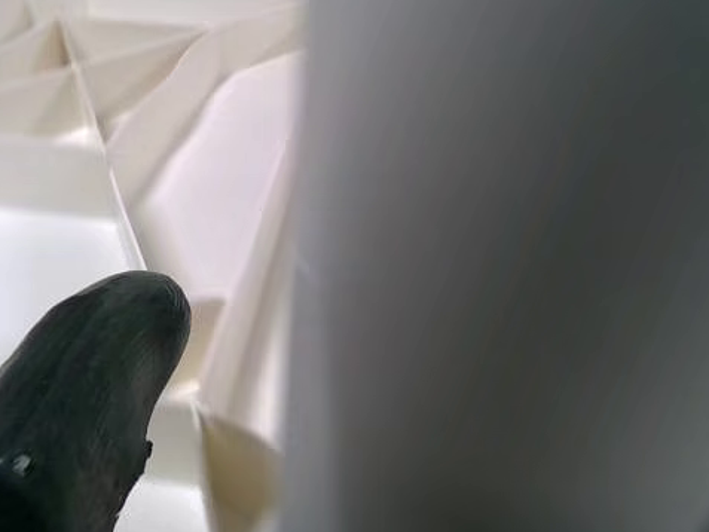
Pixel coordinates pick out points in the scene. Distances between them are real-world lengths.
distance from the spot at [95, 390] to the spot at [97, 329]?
9mm
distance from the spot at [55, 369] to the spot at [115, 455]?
12mm
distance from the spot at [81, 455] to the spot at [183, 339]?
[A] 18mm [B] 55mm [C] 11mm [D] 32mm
D
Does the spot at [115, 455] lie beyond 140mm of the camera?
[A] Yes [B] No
B
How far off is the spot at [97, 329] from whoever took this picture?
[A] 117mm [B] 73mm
B
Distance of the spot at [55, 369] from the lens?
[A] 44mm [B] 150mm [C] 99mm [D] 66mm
D
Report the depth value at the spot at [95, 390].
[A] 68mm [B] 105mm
A
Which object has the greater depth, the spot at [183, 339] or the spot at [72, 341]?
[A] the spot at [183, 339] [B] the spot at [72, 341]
A
